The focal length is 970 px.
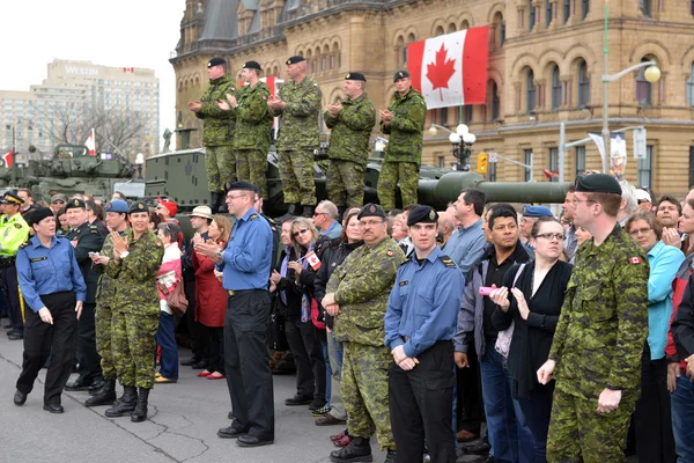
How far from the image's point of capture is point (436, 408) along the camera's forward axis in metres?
6.78

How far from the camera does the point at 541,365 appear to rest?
635cm

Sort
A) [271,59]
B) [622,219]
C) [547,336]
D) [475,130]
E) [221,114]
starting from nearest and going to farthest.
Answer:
[547,336], [622,219], [221,114], [475,130], [271,59]

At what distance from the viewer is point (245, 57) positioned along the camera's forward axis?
78688 mm

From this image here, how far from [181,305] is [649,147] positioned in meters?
38.4

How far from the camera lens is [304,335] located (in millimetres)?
9945

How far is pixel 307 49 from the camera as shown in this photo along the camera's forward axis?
6906cm

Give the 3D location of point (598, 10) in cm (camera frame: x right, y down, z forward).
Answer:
(1169, -1024, 4500)

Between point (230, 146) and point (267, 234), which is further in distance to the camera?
point (230, 146)

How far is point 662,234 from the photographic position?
7348mm

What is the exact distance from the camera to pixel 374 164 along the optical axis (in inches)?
538

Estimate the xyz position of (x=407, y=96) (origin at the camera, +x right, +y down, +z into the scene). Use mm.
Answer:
(751, -1666, 11977)

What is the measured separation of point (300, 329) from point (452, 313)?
3513 mm

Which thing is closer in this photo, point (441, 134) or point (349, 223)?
point (349, 223)

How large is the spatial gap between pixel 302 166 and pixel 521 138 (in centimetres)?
3996

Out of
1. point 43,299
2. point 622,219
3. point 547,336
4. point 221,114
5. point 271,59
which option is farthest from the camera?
point 271,59

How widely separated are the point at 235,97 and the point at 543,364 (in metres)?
7.96

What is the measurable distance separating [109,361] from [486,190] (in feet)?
16.2

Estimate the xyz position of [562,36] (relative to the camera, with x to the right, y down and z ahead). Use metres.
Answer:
(10.54, -9.53, 47.34)

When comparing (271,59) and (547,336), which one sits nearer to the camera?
(547,336)

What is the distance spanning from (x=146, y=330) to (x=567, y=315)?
4.91 metres

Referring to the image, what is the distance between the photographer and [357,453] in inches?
312

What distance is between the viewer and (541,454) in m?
6.41
